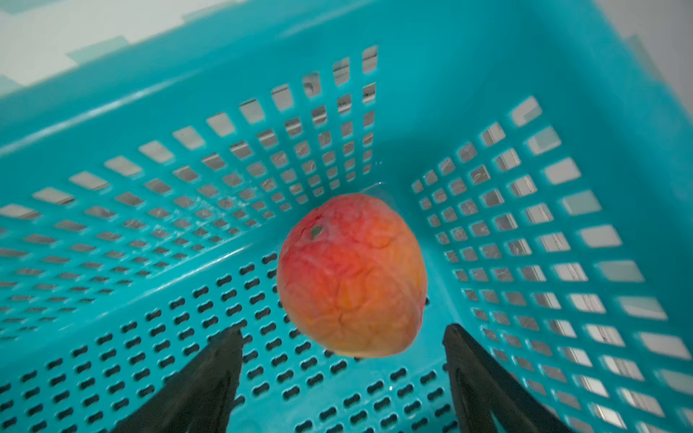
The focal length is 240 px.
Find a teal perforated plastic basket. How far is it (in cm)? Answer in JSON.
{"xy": [487, 112], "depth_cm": 9.4}
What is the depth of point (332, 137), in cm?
10.8
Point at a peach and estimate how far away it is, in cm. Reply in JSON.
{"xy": [352, 281], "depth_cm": 9.0}
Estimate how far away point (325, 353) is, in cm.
14.8
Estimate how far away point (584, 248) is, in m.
0.080
